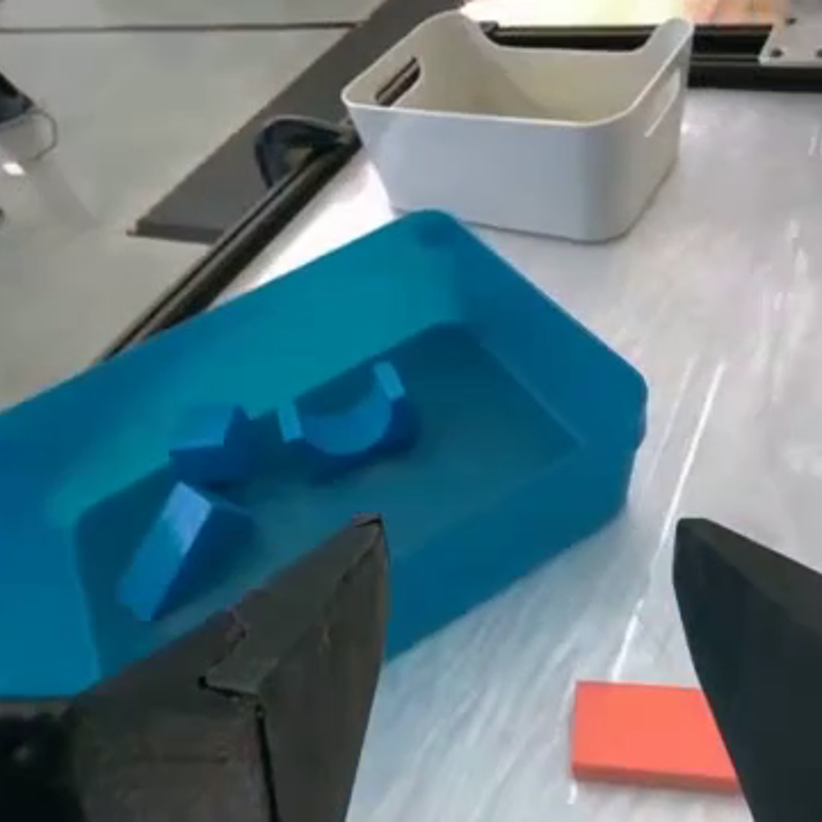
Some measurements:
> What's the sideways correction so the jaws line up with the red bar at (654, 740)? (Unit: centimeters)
5.1 centimeters to the right
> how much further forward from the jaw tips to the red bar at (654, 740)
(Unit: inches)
3.8 inches
